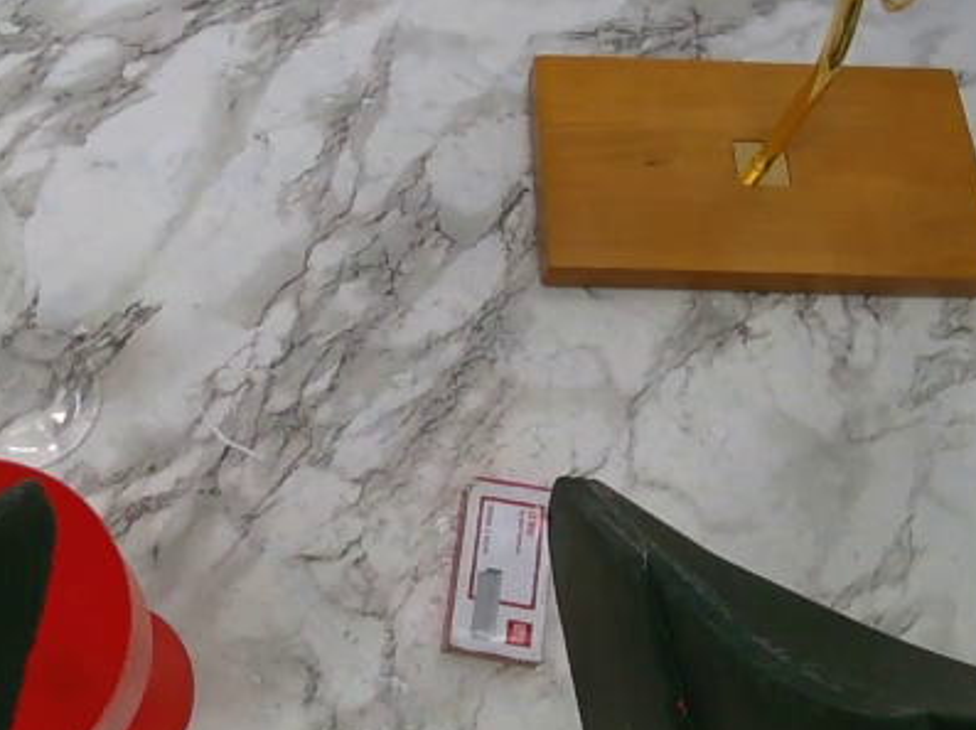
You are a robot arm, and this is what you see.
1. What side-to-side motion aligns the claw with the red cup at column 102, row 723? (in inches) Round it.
2 inches to the left
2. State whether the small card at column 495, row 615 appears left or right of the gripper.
right
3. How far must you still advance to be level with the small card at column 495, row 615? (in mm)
90 millimetres
